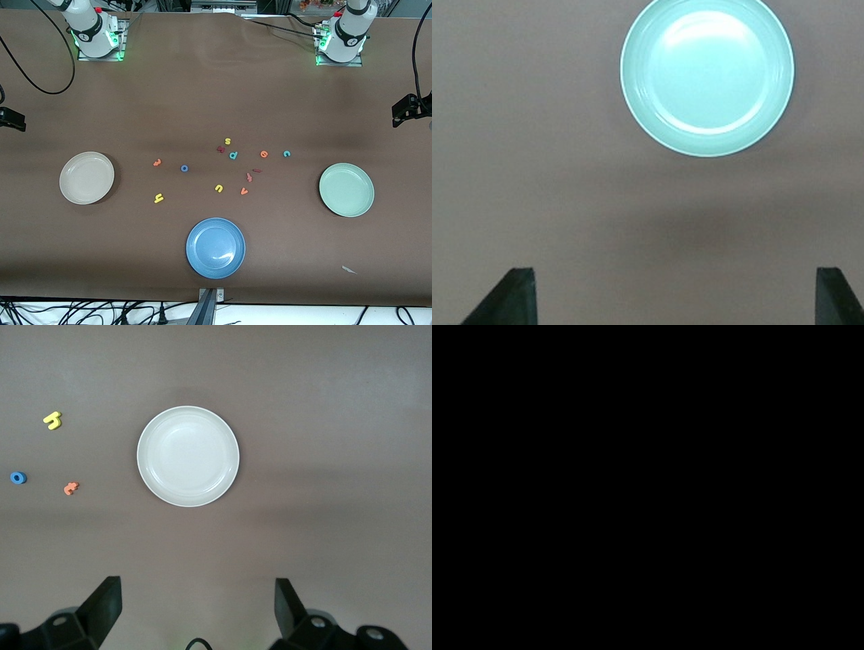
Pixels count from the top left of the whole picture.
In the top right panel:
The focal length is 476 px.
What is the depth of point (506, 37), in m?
0.563
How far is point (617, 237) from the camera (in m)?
0.583
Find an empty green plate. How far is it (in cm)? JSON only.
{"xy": [705, 69], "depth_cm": 55.4}
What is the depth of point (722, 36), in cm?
55.0
